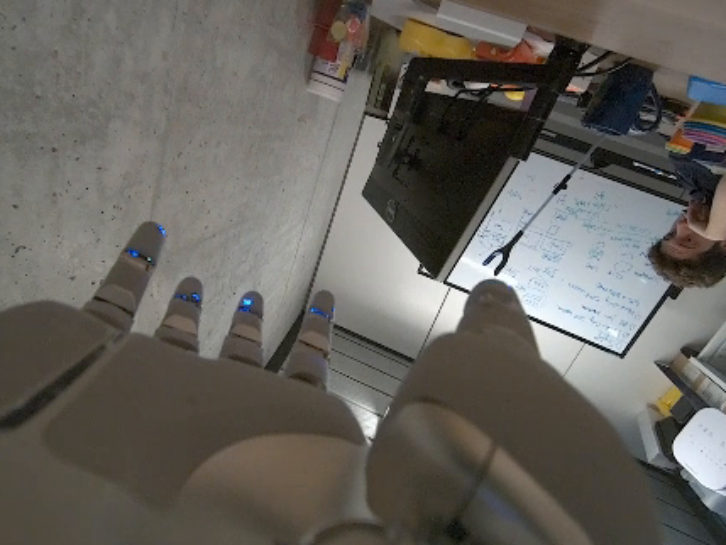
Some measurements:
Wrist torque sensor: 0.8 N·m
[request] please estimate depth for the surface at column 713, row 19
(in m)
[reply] Roughly 0.421 meters.
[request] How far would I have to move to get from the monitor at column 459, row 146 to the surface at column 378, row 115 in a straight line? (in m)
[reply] Roughly 0.327 meters.
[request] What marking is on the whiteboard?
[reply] Handwritten notes
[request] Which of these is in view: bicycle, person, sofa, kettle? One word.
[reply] Person
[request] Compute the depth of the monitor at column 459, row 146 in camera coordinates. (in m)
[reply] Roughly 0.930 meters.
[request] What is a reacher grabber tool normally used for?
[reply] Picking up out-of-reach items
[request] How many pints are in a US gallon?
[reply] Eight pints
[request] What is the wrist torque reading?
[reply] The wrist torque reading is 0.8 N·m.
